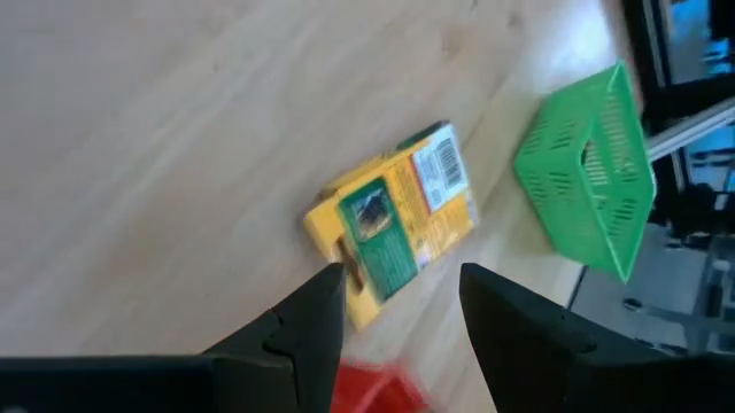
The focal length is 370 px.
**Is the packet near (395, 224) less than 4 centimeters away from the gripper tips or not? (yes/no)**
No.

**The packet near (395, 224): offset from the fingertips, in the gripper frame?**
Right 0.3 centimeters, then down 2.0 centimeters, then forward 8.9 centimeters.

